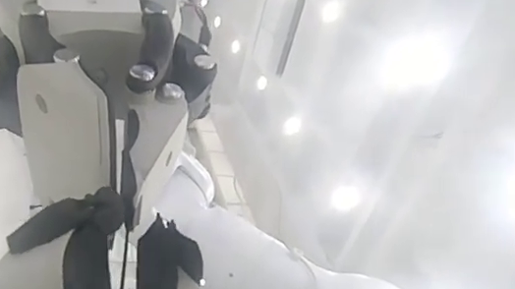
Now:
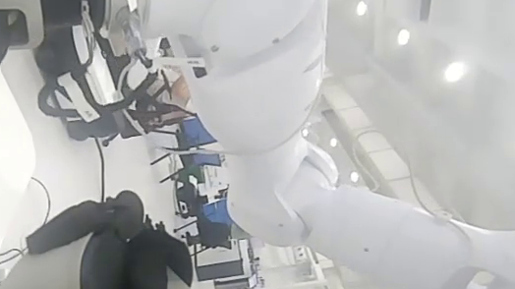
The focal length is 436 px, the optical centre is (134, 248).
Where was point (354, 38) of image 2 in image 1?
[225, 72]
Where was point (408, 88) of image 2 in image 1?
[256, 128]
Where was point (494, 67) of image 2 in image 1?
[320, 130]
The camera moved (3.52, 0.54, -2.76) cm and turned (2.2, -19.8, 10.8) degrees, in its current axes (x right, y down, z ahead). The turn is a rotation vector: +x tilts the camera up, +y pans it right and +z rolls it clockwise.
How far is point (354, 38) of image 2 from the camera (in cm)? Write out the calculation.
Match in image 1: (225, 72)
Lens distortion: small
Without the rotation = (225, 72) rotated by (-2.2, 19.8, -10.8) degrees = (358, 39)
Shift in x = 358 - 354 = 4 px, too small to triangulate
Estimated depth ≈ 575.1 cm
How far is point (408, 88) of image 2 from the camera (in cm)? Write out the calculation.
Match in image 1: (256, 128)
Lens distortion: small
Without the rotation = (256, 128) rotated by (-2.2, 19.8, -10.8) degrees = (411, 88)
Shift in x = 411 - 408 = 3 px, too small to triangulate
Estimated depth ≈ 518.1 cm
